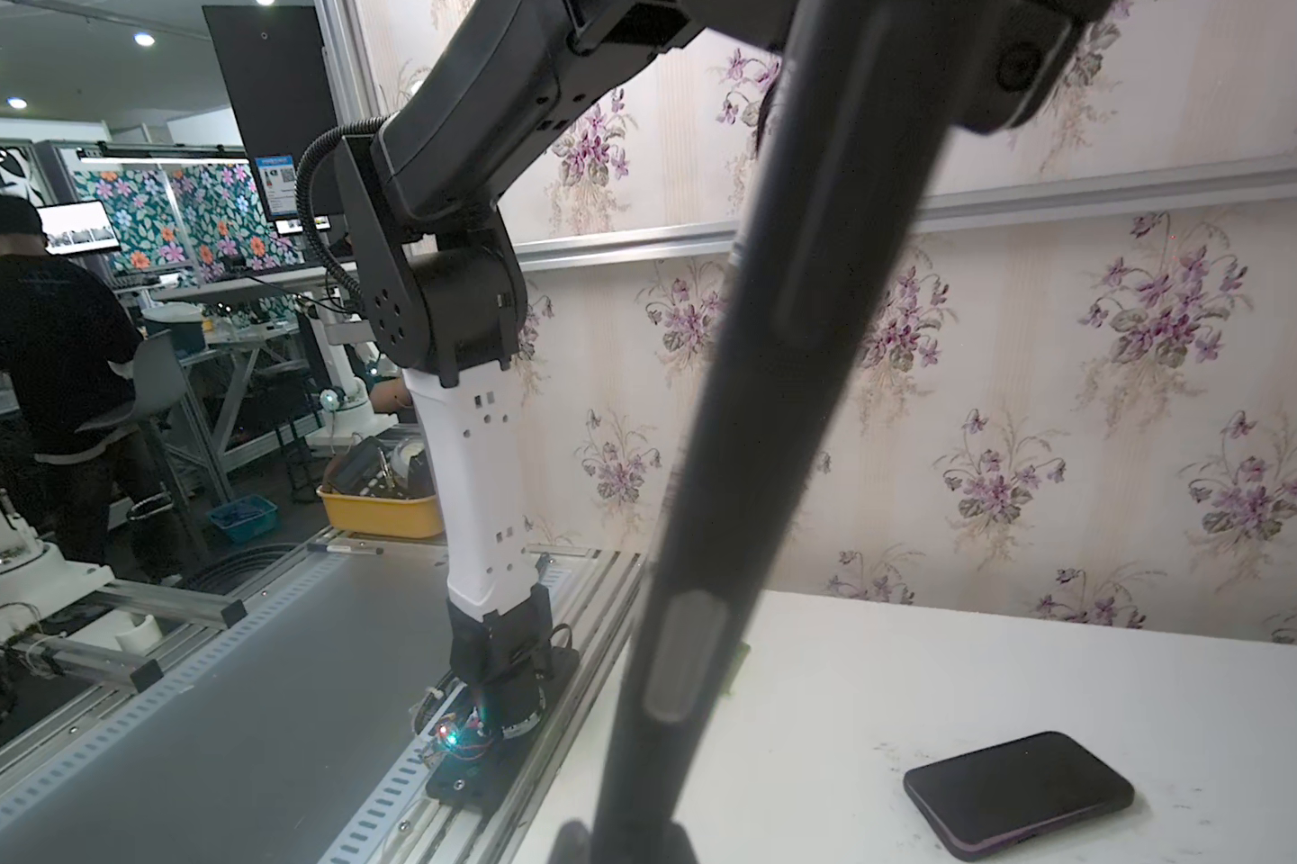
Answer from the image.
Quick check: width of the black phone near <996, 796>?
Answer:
0.071 metres
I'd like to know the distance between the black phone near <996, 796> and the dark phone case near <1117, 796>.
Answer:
0.083 metres
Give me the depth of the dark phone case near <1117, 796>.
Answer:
0.448 metres
